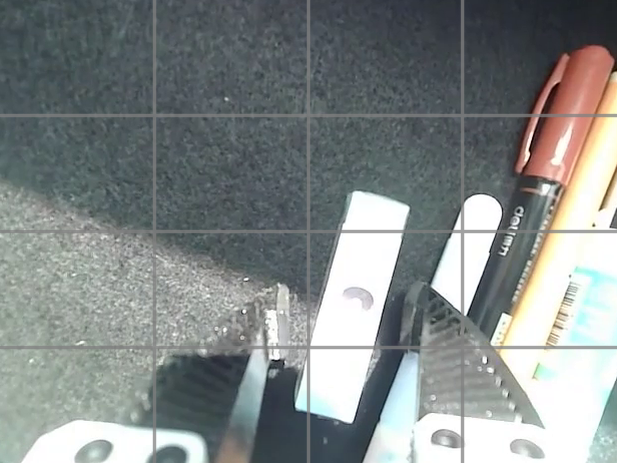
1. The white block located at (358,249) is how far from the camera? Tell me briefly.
13.5 cm or so.
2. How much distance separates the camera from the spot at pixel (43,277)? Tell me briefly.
It's roughly 14.0 cm from the lens.
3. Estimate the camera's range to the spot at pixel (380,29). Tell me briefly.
14.0 cm, roughly.
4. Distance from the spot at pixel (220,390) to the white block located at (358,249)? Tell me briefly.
5.9 cm or so.
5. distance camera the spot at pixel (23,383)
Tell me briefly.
Looks like 14.2 cm.
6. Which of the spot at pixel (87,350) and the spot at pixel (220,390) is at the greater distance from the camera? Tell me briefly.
I think the spot at pixel (87,350).
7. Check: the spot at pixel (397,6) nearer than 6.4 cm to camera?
no
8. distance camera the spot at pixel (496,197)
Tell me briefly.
Roughly 14.3 cm from the viewpoint.
